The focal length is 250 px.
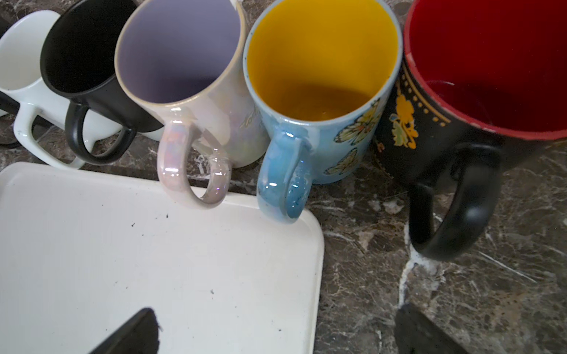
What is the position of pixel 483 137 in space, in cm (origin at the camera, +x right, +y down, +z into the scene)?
(9.3, -1.7, 11.7)

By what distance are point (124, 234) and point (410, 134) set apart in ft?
0.880

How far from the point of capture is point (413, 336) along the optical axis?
0.273 ft

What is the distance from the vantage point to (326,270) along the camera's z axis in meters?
0.210

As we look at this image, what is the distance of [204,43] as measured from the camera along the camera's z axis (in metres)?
0.195

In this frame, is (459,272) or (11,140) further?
(11,140)

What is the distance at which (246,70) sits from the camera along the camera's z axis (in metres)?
0.135

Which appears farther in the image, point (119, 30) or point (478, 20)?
point (119, 30)

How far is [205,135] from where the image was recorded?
16.8cm

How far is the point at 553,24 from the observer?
151 mm

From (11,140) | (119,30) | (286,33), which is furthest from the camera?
(11,140)

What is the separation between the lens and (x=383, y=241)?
21.0 cm

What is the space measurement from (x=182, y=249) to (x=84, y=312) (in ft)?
0.369

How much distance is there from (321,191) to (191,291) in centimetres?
14.6

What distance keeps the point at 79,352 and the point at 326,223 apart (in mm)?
255

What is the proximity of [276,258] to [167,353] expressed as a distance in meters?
0.122

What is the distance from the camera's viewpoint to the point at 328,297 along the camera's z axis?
0.673 ft

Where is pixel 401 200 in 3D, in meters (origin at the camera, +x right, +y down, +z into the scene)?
(0.102, 0.019, 0.216)

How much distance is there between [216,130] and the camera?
16.6cm

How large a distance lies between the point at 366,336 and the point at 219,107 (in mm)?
194

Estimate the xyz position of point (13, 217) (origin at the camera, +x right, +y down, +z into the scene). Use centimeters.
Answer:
(-30.8, 4.3, 27.0)

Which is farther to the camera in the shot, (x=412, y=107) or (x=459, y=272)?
(x=459, y=272)

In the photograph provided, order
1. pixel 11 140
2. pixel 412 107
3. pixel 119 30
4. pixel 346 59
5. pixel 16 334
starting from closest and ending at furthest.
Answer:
pixel 412 107, pixel 346 59, pixel 119 30, pixel 16 334, pixel 11 140
